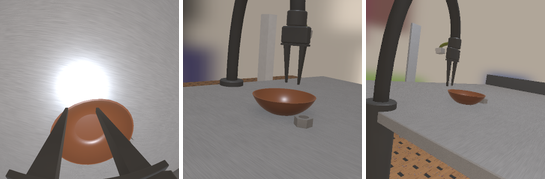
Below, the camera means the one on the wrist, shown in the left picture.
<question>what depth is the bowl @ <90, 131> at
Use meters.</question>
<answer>roughly 0.225 m</answer>
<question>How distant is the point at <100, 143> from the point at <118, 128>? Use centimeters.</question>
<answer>roughly 6.1 cm</answer>
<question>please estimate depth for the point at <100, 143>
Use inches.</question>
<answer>roughly 9.1 in</answer>
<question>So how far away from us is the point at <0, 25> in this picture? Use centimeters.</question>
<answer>roughly 13.8 cm</answer>
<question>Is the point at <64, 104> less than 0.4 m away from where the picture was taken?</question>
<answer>yes</answer>
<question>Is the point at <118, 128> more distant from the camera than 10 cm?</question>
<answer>yes</answer>
